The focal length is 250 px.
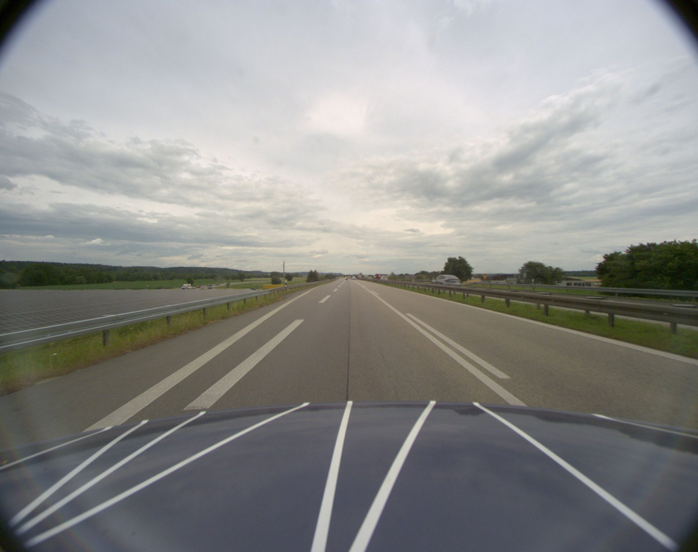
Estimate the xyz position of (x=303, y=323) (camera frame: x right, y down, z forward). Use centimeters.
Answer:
(-169, 162, 887)

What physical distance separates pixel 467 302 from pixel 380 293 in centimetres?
957

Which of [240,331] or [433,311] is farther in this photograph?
[433,311]

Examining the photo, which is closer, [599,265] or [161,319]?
[161,319]

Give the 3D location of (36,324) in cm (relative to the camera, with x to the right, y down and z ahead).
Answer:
(-5387, 781, 4206)

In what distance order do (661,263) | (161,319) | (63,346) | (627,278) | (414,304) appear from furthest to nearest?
(627,278) → (661,263) → (414,304) → (161,319) → (63,346)

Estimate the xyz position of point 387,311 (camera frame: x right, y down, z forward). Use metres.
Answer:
(1.69, 1.47, 11.04)

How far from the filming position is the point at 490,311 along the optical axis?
33.1 ft

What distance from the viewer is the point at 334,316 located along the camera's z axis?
10.3 meters

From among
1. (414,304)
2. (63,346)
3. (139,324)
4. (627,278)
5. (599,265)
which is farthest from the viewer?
(599,265)

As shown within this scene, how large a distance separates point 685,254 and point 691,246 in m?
2.79

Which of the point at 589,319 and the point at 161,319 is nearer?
the point at 161,319

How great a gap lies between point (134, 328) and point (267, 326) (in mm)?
3489

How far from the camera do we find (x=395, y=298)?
1671cm

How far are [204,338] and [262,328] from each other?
170 centimetres

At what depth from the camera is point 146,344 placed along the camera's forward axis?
19.8 ft

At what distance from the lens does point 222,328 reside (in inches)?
331

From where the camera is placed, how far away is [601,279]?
30.0m

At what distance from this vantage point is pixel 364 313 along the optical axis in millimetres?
10909

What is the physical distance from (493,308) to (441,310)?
2368mm

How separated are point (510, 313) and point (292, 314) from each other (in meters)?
8.86

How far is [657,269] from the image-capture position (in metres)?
22.6

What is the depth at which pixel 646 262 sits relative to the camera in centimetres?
2324
